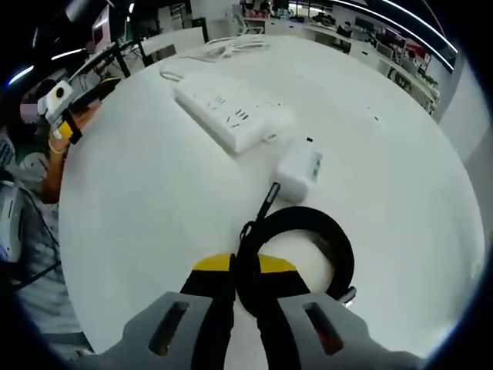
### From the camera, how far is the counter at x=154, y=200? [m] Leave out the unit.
0.154

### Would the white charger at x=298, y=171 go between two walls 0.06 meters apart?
Yes.

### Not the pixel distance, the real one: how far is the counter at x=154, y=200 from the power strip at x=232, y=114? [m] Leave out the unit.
0.128

